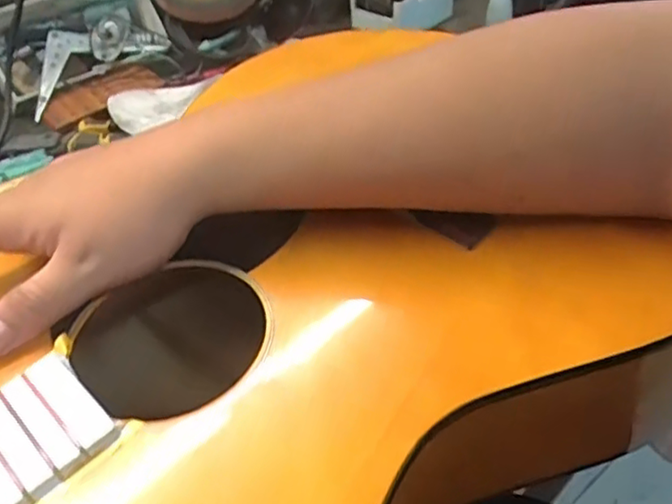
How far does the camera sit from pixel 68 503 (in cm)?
24.6

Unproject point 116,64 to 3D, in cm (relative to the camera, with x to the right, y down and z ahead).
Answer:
(-23.0, -19.7, 66.7)

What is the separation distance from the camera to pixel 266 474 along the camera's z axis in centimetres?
24.8

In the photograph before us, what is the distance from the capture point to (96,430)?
0.265 metres

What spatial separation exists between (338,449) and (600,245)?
164mm

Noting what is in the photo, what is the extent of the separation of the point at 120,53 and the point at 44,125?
125 mm

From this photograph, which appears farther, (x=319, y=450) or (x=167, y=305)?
(x=167, y=305)

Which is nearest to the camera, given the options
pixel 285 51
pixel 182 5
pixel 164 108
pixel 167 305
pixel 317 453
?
pixel 317 453

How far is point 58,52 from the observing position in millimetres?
658

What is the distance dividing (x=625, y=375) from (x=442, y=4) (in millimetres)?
589

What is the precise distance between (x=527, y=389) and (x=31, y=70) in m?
0.617

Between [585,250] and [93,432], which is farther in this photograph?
[585,250]

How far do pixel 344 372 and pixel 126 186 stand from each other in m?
0.145

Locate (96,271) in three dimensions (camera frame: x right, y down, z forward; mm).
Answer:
(-114, 9, 305)

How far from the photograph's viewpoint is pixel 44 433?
0.872 feet

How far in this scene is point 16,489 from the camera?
248 mm

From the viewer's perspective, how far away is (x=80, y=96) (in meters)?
0.643

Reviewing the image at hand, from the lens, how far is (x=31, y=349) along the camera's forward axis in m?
0.304

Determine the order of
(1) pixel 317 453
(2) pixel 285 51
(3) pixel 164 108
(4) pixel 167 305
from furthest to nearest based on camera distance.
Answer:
(3) pixel 164 108
(2) pixel 285 51
(4) pixel 167 305
(1) pixel 317 453

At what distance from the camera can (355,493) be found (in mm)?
242

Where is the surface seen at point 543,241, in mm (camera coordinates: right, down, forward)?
(103, -5, 318)

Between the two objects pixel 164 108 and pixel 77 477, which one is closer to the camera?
pixel 77 477

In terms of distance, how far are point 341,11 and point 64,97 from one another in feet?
1.110
